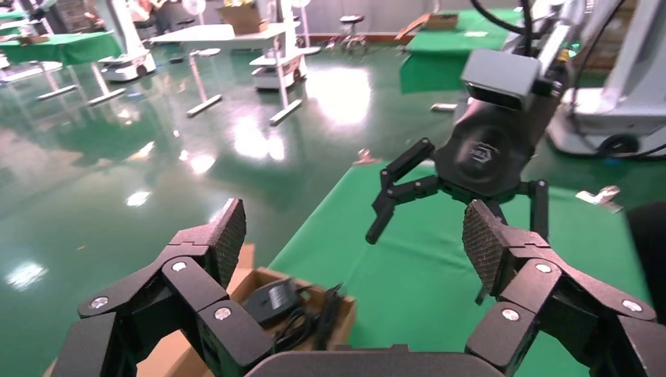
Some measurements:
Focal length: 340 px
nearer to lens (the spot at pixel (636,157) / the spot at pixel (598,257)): spot at pixel (598,257)
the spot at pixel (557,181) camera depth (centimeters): 207
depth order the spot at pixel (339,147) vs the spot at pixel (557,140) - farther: spot at pixel (339,147)
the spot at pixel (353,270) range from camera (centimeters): 63
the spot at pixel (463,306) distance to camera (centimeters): 55
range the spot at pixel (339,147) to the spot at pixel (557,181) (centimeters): 155
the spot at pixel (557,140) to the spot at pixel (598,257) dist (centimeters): 207
